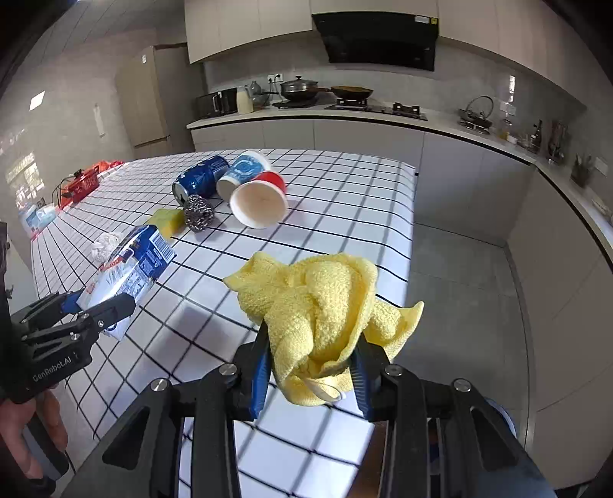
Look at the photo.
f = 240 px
Question: How far from the camera would you say the spot at (305,267) is?
Answer: About 12.7 cm.

Question: how far is it the spot at (305,267) to the spot at (395,143)
Answer: About 155.4 cm.

Question: Estimate how far from the lens the spot at (251,231) is.
Answer: About 31.0 cm.

Question: Distance between the spot at (420,135) and the spot at (241,316) please
Answer: About 153.7 cm.

Question: Measure how far the spot at (251,231) and the spot at (376,175) are from each other.
Answer: About 26.6 cm.

Question: Is the spot at (145,342) nearer to the point the photo was taken from than the spot at (376,175)?
Answer: Yes.

